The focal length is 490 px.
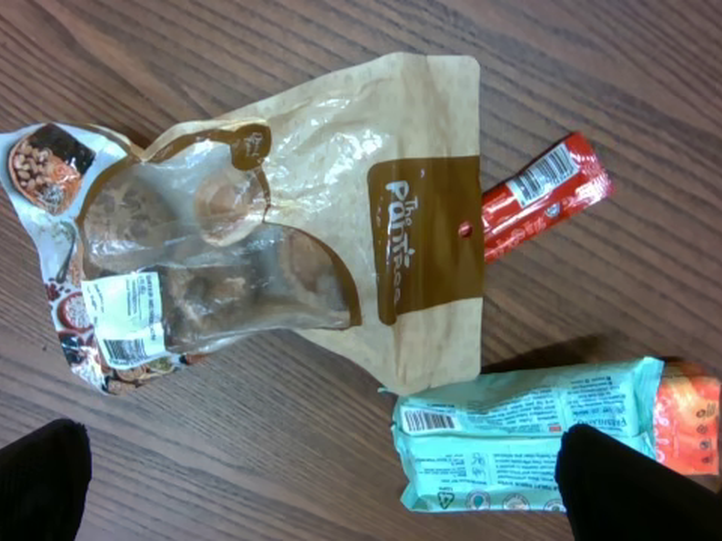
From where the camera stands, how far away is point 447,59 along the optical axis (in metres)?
0.22

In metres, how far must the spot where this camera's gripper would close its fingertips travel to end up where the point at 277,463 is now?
0.20

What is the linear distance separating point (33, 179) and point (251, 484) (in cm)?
20.1

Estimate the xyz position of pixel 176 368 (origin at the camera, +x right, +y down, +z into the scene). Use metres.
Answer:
(-0.098, 0.052, 0.252)

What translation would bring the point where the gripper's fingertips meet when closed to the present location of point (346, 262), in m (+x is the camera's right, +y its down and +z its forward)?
(0.000, -0.038, 0.120)

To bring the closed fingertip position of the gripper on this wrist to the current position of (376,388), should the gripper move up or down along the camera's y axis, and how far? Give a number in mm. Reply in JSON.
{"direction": "down", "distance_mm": 31}

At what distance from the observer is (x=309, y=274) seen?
22.2 centimetres

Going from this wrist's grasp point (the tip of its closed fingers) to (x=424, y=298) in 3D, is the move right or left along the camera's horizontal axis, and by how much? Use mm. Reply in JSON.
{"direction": "right", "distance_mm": 36}

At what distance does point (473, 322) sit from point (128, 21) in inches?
8.70

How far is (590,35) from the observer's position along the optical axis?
0.23 meters

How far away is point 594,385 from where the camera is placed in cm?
22.8

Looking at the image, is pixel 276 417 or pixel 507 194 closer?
pixel 507 194

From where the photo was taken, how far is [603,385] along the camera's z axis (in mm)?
227

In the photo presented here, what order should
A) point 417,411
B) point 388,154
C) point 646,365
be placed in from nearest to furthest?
point 388,154 < point 646,365 < point 417,411

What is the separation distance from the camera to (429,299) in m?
0.23

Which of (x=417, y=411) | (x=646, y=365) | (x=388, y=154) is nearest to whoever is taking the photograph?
(x=388, y=154)

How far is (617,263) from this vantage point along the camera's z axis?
0.851 ft

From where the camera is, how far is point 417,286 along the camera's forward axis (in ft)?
0.74

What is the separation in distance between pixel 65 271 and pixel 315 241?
12.1cm

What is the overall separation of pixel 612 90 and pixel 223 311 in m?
0.21

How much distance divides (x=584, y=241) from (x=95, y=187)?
0.782ft

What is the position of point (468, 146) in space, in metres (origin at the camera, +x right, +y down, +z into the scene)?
(0.049, -0.057, 0.226)

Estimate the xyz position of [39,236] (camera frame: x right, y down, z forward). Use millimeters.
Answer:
(-150, -16, 216)

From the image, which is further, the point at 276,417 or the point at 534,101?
the point at 276,417

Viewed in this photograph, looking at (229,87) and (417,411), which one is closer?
(229,87)

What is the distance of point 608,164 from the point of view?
0.810ft

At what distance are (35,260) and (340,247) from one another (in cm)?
16.7
